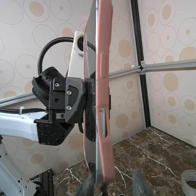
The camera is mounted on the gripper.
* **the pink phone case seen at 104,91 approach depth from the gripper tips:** 3.1 centimetres
